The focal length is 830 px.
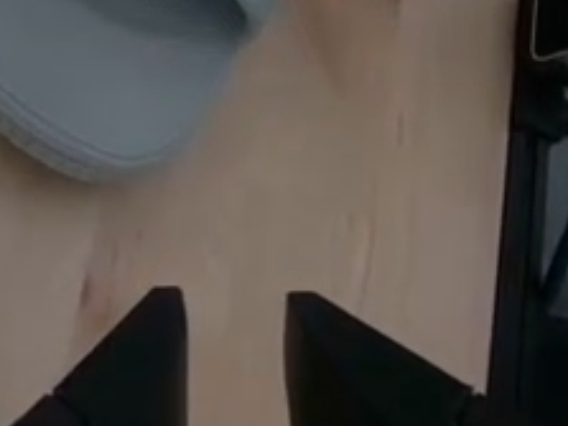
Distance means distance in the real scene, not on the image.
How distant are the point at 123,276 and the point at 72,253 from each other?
1.7 cm

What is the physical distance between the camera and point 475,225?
1.052 feet

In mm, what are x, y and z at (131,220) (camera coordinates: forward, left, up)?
(246, 47, -2)

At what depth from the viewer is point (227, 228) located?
263 mm

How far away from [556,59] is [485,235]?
0.236ft

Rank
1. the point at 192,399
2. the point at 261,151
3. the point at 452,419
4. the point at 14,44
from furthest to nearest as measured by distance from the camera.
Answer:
the point at 261,151 > the point at 192,399 > the point at 14,44 > the point at 452,419

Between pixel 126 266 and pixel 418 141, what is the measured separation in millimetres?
127

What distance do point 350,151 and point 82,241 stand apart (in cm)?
10.5

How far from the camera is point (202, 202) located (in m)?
0.26

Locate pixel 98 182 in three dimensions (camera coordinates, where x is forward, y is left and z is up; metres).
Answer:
(0.240, 0.056, 0.009)

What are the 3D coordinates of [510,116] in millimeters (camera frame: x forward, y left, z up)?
(341, -88, 38)

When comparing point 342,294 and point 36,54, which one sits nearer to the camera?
point 36,54

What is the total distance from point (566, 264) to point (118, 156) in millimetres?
180

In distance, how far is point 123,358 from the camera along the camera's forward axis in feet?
0.27

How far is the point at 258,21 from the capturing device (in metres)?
0.23

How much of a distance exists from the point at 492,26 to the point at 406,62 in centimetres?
5.2

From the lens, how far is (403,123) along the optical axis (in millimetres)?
312

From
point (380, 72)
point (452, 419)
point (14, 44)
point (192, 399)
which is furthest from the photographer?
point (380, 72)

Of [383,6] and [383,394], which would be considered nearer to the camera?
[383,394]

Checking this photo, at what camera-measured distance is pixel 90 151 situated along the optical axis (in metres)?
0.22

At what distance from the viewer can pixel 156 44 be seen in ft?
0.78

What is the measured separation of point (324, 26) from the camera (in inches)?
11.80
